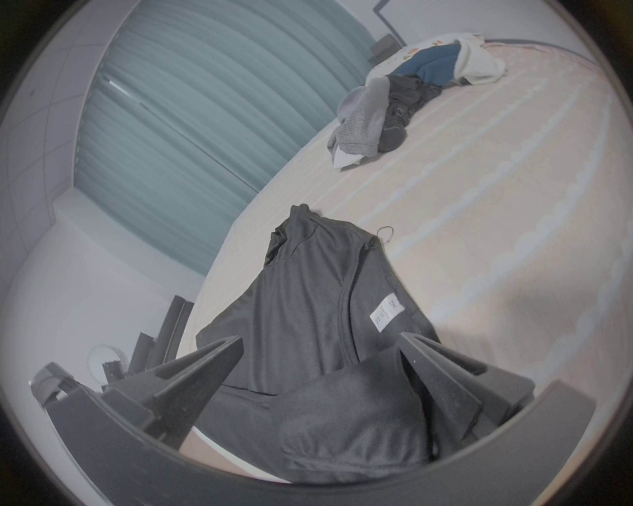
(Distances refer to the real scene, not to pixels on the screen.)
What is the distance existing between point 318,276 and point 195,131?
174.4 cm

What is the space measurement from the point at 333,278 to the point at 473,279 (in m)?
0.150

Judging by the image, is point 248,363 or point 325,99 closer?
point 248,363

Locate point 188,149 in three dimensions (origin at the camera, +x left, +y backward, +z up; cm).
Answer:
(118.1, -119.2, 95.5)

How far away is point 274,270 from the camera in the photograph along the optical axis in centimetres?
33.5

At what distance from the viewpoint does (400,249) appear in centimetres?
17.2

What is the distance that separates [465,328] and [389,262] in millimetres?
97

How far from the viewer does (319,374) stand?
0.494 ft

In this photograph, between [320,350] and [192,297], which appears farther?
[192,297]

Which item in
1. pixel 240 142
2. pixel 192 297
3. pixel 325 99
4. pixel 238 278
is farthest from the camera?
pixel 192 297

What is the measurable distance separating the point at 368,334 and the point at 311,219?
0.222m

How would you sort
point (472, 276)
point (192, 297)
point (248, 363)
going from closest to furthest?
point (472, 276) → point (248, 363) → point (192, 297)

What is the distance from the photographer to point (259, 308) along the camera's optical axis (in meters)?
0.297

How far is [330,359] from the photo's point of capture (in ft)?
0.501

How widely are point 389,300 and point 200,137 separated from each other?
1.813 m

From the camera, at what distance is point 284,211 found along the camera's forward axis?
20.15 inches

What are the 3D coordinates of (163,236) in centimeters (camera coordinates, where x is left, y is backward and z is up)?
(199.2, -175.4, 21.5)

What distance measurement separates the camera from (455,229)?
135 millimetres

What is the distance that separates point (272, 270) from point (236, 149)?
1.472m

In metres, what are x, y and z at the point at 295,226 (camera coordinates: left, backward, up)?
(0.042, -0.351, 0.056)

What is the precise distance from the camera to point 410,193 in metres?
0.199

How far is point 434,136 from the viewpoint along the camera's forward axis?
0.216 meters

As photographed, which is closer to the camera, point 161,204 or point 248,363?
point 248,363
